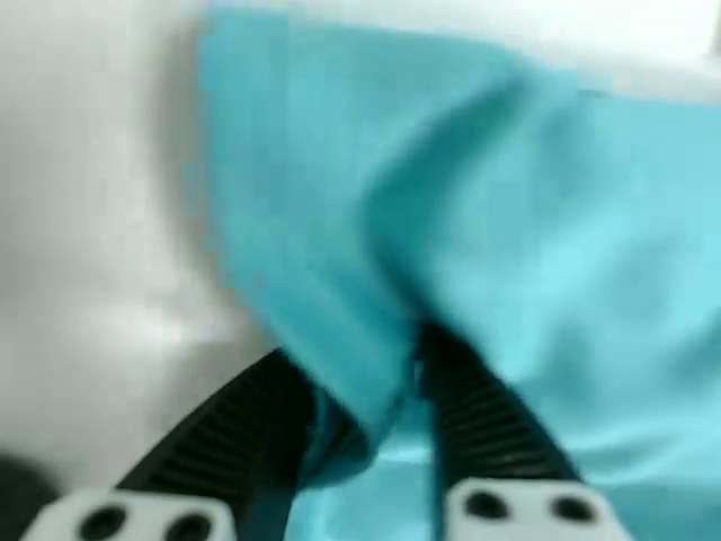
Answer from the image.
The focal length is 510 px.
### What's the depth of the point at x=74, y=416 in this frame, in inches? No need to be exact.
6

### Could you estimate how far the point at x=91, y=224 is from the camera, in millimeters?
108

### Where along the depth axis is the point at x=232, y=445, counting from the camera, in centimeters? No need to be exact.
9

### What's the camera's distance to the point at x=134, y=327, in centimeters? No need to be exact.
13

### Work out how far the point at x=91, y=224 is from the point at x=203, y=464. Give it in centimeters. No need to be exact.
6

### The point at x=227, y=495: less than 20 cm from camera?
yep

